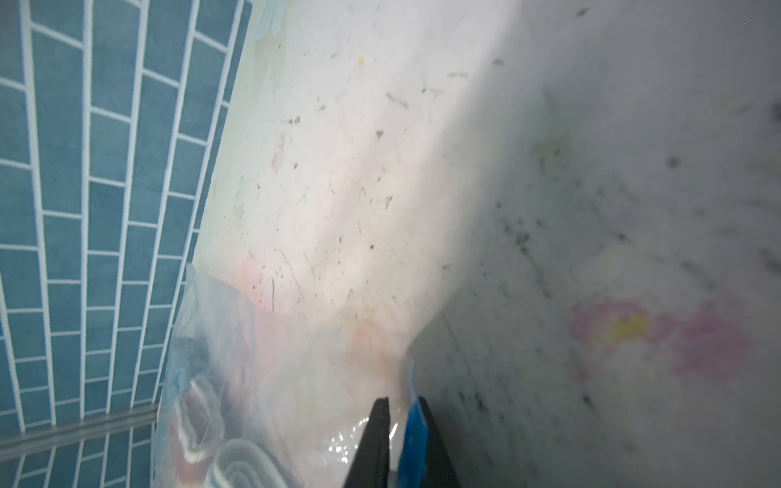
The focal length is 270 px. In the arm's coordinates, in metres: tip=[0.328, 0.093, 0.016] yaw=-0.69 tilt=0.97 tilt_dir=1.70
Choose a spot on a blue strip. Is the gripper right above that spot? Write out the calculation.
Blue strip: at (416, 426)
Going straight down, the gripper lands at: (413, 403)
Offset right in the image ≈ 0.016 m
Offset up in the image ≈ 0.001 m
Image right, in the arm's axes = (cos(yaw), sin(yaw)) = (cos(-0.69), sin(-0.69)) = (0.771, -0.637)
Image up, in the arm's axes = (-sin(yaw), cos(yaw)) = (0.637, 0.771)
Move = offset right · image right + offset up · image up = 0.016 · (0.771, -0.637) + 0.001 · (0.637, 0.771) = (0.013, -0.009) m
New position = tip + move = (0.328, 0.093) + (0.013, -0.009) = (0.341, 0.084) m
Length of the move = √(0.013² + (-0.009)²) = 0.016 m
Lined up (within 0.02 m)? 0.016 < 0.02, so yes
